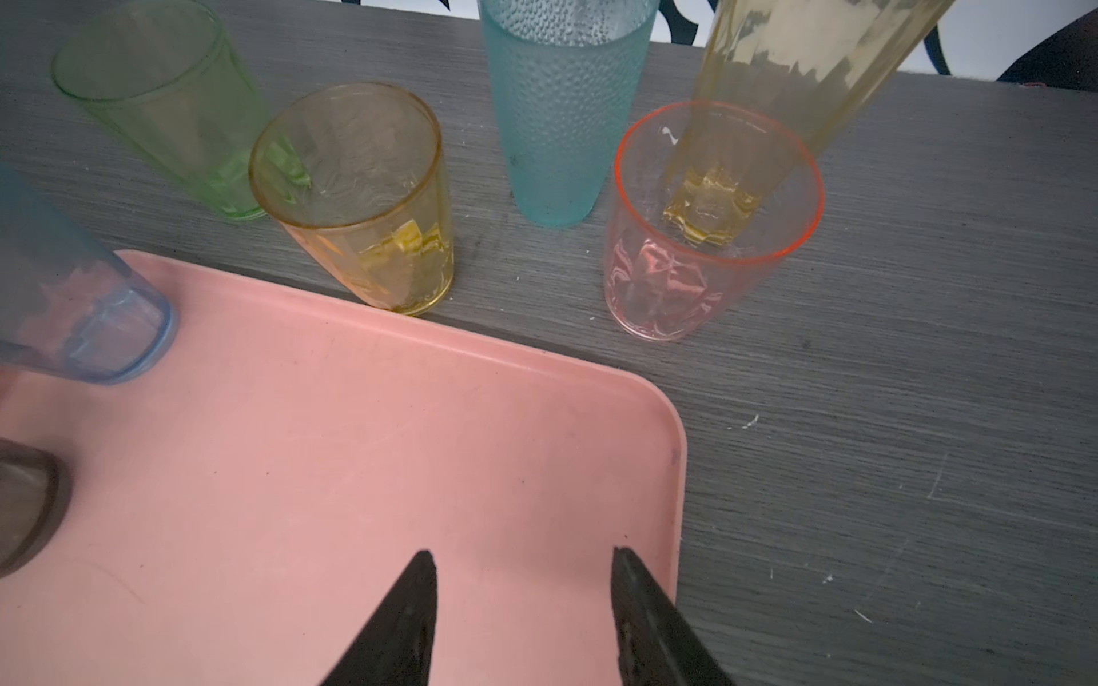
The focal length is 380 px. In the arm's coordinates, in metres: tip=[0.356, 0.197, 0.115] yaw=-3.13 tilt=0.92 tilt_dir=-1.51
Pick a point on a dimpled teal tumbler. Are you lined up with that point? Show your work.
Dimpled teal tumbler: pixel (566, 51)
Where the gripper would land if lowered vertically: (537, 556)
Offset right in the picture: about 0.020 m
Offset up in the picture: about 0.175 m
Picture right, in the arm's axes = (cos(yaw), sin(yaw)) = (cos(-3.13), sin(-3.13)) = (-1.000, -0.012)
Picture up, in the arm's axes = (-sin(yaw), cos(yaw)) = (0.012, -1.000)
Move = offset right * picture right + offset up * picture up = 0.020 * (-1.000, -0.012) + 0.175 * (0.012, -1.000) = (-0.018, -0.175) m
Goal = tip + move = (0.356, 0.197) + (-0.018, -0.175) = (0.338, 0.022) m
Distance to move = sqrt((-0.018)^2 + (-0.175)^2) = 0.176 m
Lined up (within 0.02 m)? 0.176 >= 0.02, so no
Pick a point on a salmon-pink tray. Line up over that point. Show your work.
Salmon-pink tray: pixel (329, 434)
Where the gripper would land if lowered vertically: (537, 556)
Offset right in the picture: about -0.111 m
Offset up in the picture: about 0.056 m
Picture right, in the arm's axes = (cos(yaw), sin(yaw)) = (cos(-3.13), sin(-3.13)) = (-1.000, -0.012)
Picture up, in the arm's axes = (-sin(yaw), cos(yaw)) = (0.012, -1.000)
Move = offset right * picture right + offset up * picture up = -0.111 * (-1.000, -0.012) + 0.056 * (0.012, -1.000) = (0.112, -0.055) m
Goal = tip + move = (0.356, 0.197) + (0.112, -0.055) = (0.468, 0.142) m
Distance to move = sqrt(0.112^2 + (-0.055)^2) = 0.125 m
Already lined up (within 0.02 m)? 0.125 >= 0.02, so no
